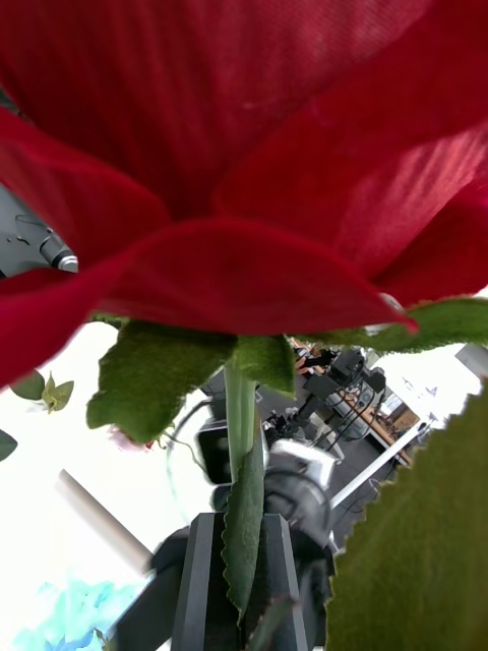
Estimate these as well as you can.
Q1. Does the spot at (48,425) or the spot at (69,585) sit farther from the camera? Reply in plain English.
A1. the spot at (48,425)

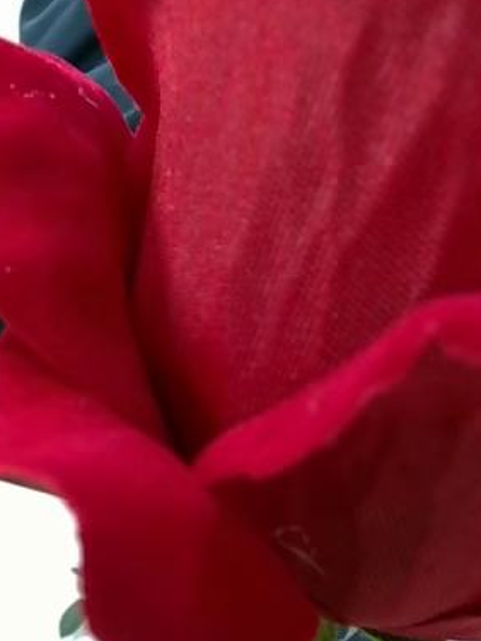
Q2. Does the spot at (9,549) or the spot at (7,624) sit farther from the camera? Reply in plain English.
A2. the spot at (9,549)

